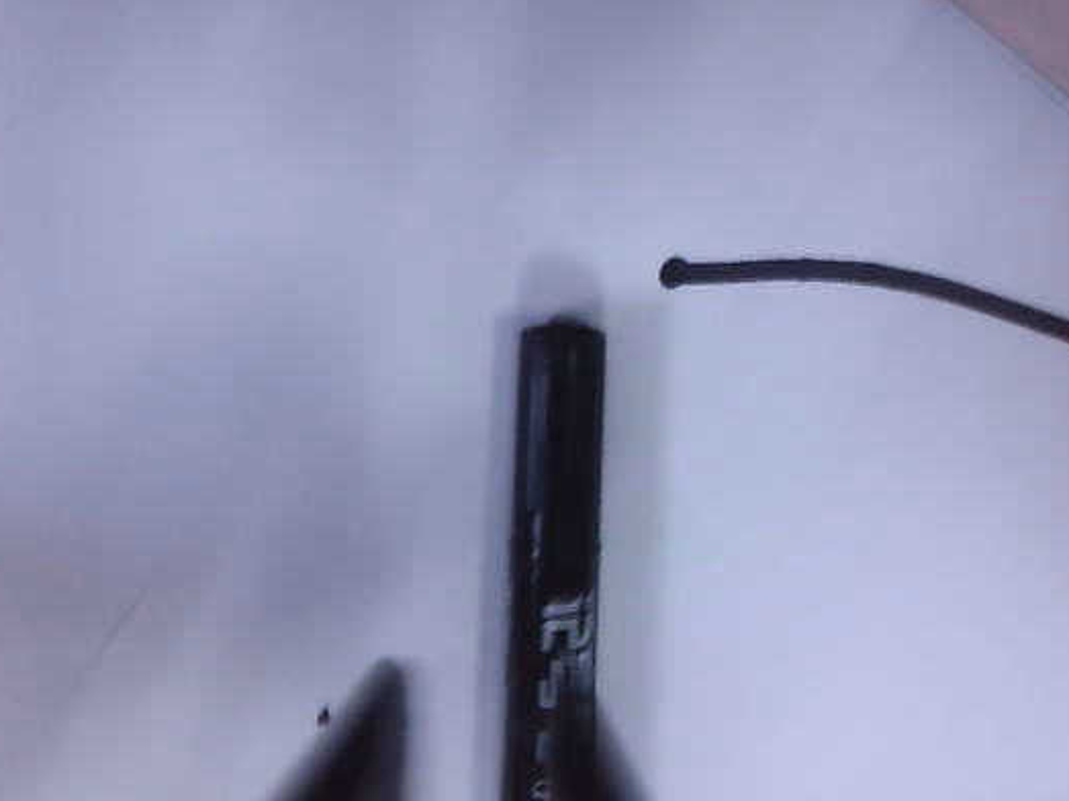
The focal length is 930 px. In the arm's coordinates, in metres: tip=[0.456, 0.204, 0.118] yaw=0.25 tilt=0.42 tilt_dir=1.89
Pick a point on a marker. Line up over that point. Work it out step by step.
Marker: at (556, 556)
Spot straight below the gripper: (536, 482)
Offset right in the image ≈ 0.004 m
Offset up in the image ≈ -0.013 m
Image right, in the arm's axes = (cos(yaw), sin(yaw)) = (cos(0.25), sin(0.25)) = (0.969, 0.247)
Image up, in the arm's axes = (-sin(yaw), cos(yaw)) = (-0.247, 0.969)
Move = offset right × image right + offset up × image up = 0.004 × (0.969, 0.247) + (-0.013) × (-0.247, 0.969) = (0.007, -0.012) m
Goal = tip + move = (0.456, 0.204) + (0.007, -0.012) = (0.463, 0.192) m
Distance to move = √(0.007² + (-0.012)²) = 0.014 m
Already lined up (within 0.02 m)? 0.014 < 0.02, so yes
